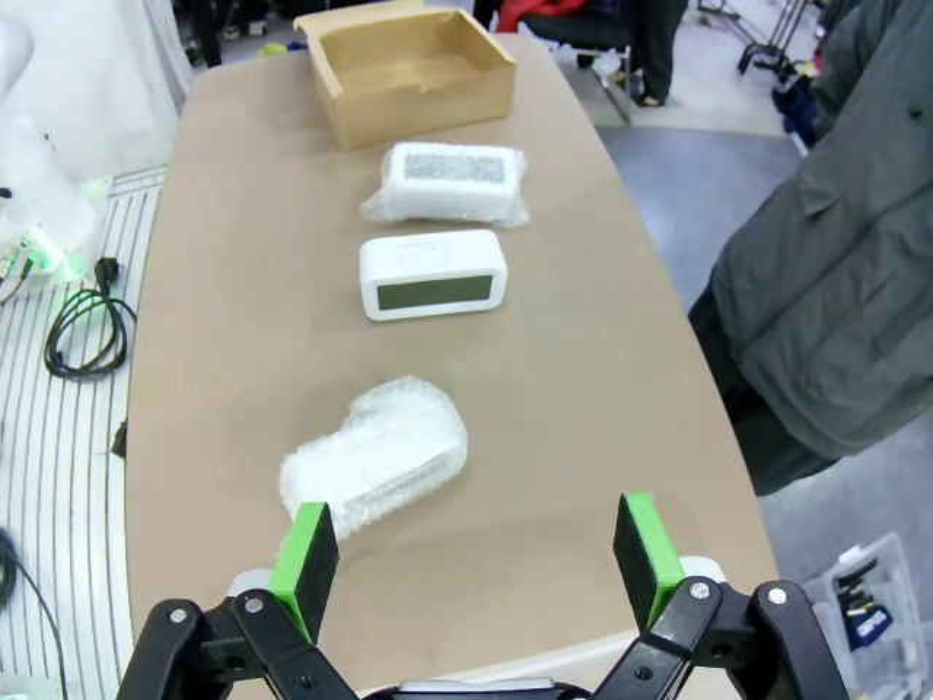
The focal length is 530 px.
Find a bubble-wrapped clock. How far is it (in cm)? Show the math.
Pixel: (445, 181)
Edges: (381, 181), (521, 185)
Size in the image = √((521 − 381)² + (185 − 181)²) = 140 px
Physical size ≈ 15.1 cm
Distance from the camera = focal length × physical size ÷ size in the image = 530 × 15.1 ÷ 140 = 57.2 cm
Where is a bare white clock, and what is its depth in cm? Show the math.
Pixel: (433, 276)
Edges: (361, 282), (506, 267)
Size in the image = √((506 − 361)² + (282 − 267)²) = 146 px
Physical size ≈ 13.2 cm
Distance from the camera = focal length × physical size ÷ size in the image = 530 × 13.2 ÷ 146 = 47.9 cm
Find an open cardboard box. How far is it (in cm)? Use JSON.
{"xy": [406, 70], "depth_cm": 73.1}
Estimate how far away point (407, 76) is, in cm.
72.2
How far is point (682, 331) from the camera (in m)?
0.545
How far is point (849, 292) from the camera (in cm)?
46.9
